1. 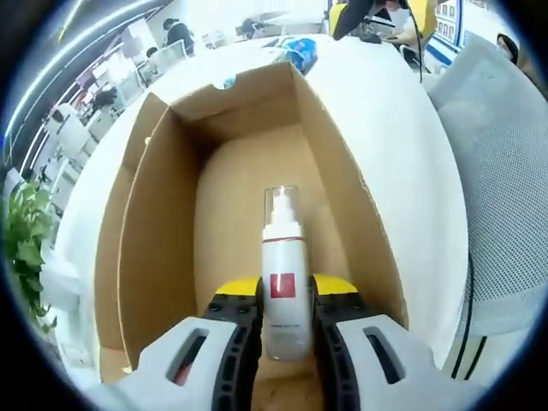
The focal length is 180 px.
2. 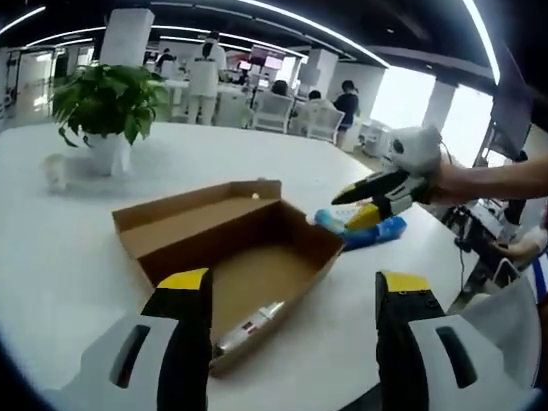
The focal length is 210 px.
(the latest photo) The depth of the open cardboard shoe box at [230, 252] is 36.8 cm.
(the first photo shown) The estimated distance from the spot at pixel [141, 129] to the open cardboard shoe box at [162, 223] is 15.7 cm.
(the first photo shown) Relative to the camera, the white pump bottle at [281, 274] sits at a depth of 10.0 cm.
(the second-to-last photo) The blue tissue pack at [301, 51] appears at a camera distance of 29.9 cm.
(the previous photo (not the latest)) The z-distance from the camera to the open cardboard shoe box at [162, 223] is 14.3 cm.
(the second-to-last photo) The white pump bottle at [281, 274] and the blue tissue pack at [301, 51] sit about 41.9 cm from each other.
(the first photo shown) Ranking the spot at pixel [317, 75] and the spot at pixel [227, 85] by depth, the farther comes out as the spot at pixel [317, 75].
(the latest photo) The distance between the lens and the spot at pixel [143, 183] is 48.2 cm.
